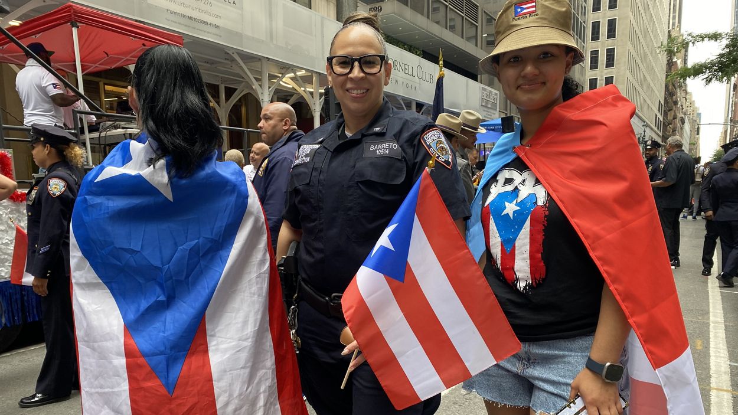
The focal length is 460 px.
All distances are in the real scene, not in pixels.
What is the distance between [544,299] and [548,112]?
692mm

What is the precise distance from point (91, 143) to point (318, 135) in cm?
713

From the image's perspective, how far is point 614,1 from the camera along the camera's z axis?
2469 inches

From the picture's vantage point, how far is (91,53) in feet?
26.1

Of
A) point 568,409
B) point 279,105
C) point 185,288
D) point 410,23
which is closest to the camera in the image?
point 568,409

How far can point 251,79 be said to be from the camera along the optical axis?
1033 centimetres

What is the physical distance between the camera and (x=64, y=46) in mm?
7629

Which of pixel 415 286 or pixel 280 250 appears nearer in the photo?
pixel 415 286

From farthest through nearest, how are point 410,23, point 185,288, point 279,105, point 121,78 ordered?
point 410,23 → point 121,78 → point 279,105 → point 185,288

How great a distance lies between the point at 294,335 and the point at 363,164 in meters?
0.84

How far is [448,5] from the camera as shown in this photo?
21.6 metres

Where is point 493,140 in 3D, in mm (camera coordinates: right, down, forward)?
(2400, -1294, 8930)

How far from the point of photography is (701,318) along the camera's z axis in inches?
215

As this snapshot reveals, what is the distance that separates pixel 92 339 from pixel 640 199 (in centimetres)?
199

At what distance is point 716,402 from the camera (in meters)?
3.45

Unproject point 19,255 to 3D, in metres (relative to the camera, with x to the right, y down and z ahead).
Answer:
(-3.12, 0.43, 4.15)

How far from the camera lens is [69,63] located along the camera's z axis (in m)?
8.13

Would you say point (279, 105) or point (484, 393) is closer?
point (484, 393)

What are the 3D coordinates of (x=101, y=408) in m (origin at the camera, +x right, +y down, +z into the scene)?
(-1.00, 0.75, 1.75)

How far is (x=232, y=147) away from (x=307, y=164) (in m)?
13.2

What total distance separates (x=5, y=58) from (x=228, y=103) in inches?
229

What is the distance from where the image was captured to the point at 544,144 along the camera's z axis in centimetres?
169

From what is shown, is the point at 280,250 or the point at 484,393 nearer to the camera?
the point at 484,393
